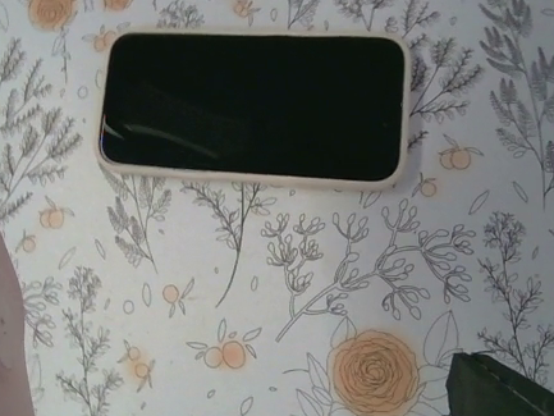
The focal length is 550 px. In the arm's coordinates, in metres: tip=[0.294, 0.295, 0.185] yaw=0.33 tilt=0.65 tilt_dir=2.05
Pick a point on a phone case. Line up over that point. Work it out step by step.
Phone case: at (131, 169)
Going straight down, the gripper lands at: (277, 337)
Error right in the image ≈ -0.069 m
Error up in the image ≈ 0.082 m
Image right, in the arm's axes = (cos(yaw), sin(yaw)) = (cos(0.33), sin(0.33)) = (0.946, 0.324)
Image up, in the arm's axes = (-sin(yaw), cos(yaw)) = (-0.324, 0.946)
Move = error right · image right + error up · image up = -0.069 · (0.946, 0.324) + 0.082 · (-0.324, 0.946) = (-0.092, 0.055) m
New position = tip + move = (0.294, 0.295) + (-0.092, 0.055) = (0.202, 0.350) m
Length of the move = √((-0.092)² + 0.055²) = 0.107 m
Lined up before moving (within 0.02 m)? 0.107 ≥ 0.02, so no
